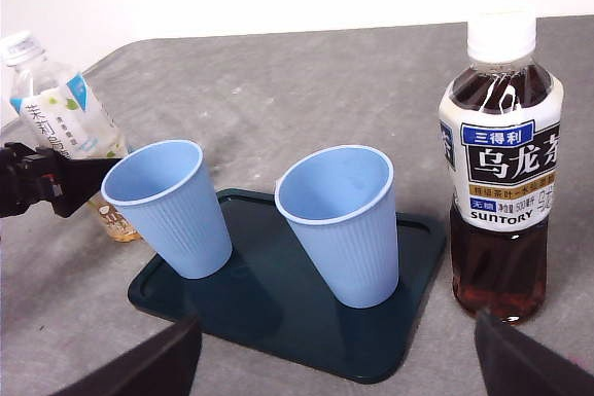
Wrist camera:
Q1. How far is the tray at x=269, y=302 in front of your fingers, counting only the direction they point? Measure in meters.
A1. It's 0.232 meters.

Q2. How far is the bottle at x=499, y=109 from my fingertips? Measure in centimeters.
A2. I estimate 14.6 centimeters.

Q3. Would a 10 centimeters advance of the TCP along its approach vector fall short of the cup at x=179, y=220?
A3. Yep.

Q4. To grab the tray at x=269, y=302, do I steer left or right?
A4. Going by the photo, left.

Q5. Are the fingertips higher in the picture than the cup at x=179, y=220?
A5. Nope.

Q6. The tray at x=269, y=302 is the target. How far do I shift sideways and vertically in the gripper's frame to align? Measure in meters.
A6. To line the gripper up with the tray at x=269, y=302 in its own frame, it should move 0.058 meters to the left and 0.136 meters down.

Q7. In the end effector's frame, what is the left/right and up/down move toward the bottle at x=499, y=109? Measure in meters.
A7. Shift 0.076 meters to the right and 0.040 meters up.

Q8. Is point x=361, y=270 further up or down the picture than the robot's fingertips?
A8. In the picture, point x=361, y=270 appears further up.

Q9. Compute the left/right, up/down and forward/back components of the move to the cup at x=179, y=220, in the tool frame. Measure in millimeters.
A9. The fingertips will meet the cup at x=179, y=220 after a gripper-frame move of 127 millimeters to the left, 65 millimeters down and 242 millimeters forward.

